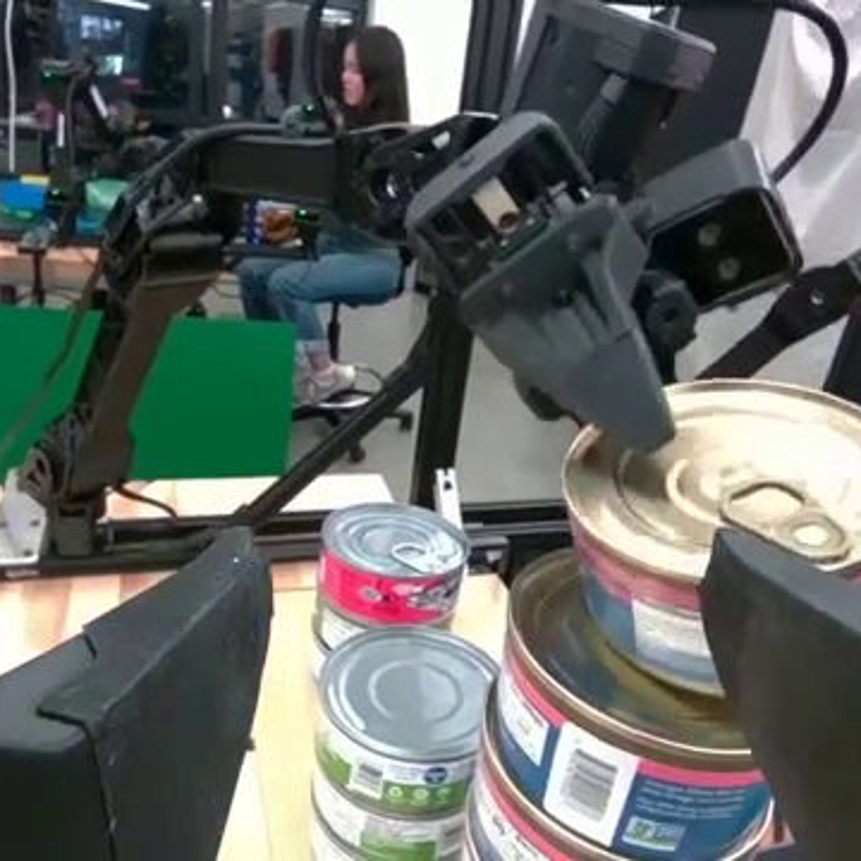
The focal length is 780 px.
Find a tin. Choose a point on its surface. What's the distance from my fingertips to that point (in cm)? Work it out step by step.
Where the fingertips would meet: at (486, 573), depth: about 11.0 cm
Tin: at (410, 678), depth: about 36.3 cm
Forward = object depth - fingertip depth = 36.3 - 11.0 = 25.3 cm
Right of the fingertips: about -1.2 cm
Down from the fingertips: about 9.3 cm
Straight-line distance = sqrt(forward^2 + right^2 + down^2) = sqrt(25.3^2 + (-1.2)^2 + 9.3^2) = 27.0 cm
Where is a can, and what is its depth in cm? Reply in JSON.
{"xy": [780, 465], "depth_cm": 20.1}
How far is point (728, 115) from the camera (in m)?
3.211
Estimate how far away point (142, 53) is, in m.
3.285
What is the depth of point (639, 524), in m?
0.192
